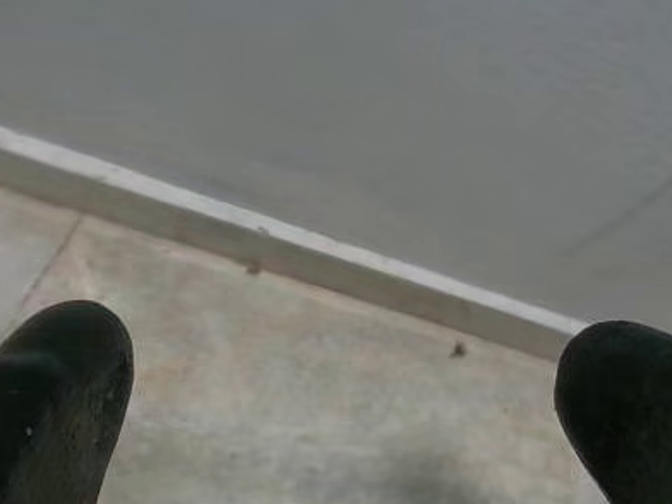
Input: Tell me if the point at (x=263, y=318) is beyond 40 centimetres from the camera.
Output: Yes.
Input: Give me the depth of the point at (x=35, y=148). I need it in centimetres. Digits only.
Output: 58.4
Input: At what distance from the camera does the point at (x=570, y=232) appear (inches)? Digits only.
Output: 21.3
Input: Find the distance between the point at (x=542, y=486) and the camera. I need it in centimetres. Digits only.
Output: 72.3
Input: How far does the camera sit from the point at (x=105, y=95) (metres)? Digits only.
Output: 0.500
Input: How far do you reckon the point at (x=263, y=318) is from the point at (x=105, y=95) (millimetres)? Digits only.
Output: 276
